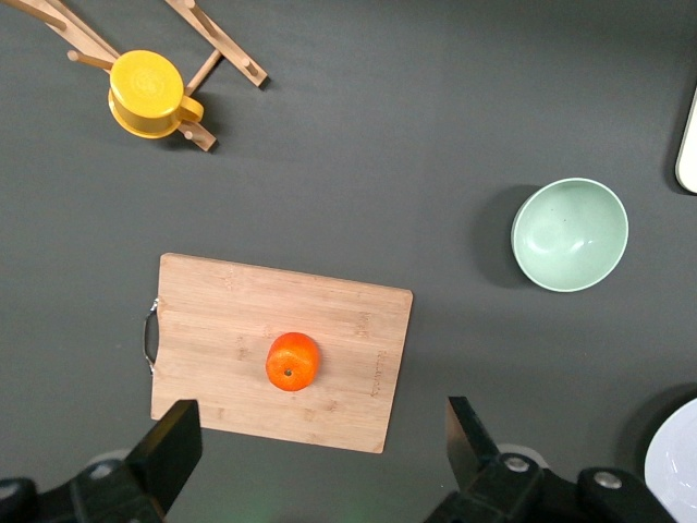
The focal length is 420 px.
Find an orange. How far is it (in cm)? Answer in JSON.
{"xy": [294, 359], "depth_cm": 51.2}
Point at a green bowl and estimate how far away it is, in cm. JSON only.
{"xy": [570, 233], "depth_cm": 53.6}
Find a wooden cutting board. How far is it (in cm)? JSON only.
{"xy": [223, 311], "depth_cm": 56.1}
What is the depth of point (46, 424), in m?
0.60
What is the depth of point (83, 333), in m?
0.58
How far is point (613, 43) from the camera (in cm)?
50.5
